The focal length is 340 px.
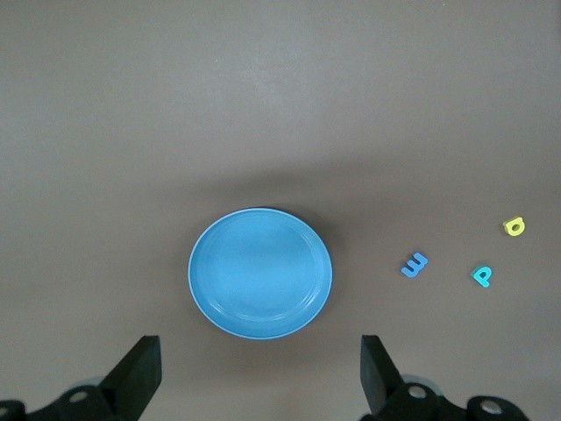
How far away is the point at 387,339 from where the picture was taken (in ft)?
1.73

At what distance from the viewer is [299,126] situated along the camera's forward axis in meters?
0.44

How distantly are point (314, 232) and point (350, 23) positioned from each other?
0.26 m

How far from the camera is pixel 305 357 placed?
1.743 ft

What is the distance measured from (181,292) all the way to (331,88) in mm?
352

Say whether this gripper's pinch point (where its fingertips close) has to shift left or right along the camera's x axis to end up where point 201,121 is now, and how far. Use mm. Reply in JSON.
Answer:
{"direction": "left", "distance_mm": 95}

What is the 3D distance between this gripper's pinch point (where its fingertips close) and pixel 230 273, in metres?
0.33

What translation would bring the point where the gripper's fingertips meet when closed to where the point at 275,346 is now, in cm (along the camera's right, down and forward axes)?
(-0.1, 14.3, 36.1)

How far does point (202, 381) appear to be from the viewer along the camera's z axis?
53.9cm

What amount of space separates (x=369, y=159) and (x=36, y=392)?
2.058 feet

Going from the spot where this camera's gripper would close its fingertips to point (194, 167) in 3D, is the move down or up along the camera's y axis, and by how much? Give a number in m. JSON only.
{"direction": "up", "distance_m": 0.125}

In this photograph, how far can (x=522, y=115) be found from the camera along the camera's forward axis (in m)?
0.44

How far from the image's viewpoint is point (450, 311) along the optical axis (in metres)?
0.52

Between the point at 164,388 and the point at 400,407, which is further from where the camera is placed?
the point at 164,388

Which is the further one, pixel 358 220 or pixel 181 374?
pixel 181 374

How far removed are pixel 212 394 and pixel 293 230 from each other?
0.31 metres

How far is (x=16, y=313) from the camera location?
50.1 cm

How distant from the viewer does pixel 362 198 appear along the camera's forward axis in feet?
1.53

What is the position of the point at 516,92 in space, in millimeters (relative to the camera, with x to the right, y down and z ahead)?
(301, -157, 434)

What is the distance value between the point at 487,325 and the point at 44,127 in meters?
0.69

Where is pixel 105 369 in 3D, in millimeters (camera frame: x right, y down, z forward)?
(-279, 244, 529)

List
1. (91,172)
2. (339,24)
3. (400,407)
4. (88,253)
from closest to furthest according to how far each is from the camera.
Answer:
1. (400,407)
2. (339,24)
3. (91,172)
4. (88,253)

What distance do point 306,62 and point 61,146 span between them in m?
0.33

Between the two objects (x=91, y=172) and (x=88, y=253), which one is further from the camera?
(x=88, y=253)

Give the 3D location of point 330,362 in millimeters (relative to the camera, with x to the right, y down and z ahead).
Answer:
(75, 235, 535)

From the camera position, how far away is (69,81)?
16.51 inches

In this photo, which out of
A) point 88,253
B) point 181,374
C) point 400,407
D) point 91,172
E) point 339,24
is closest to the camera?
point 400,407
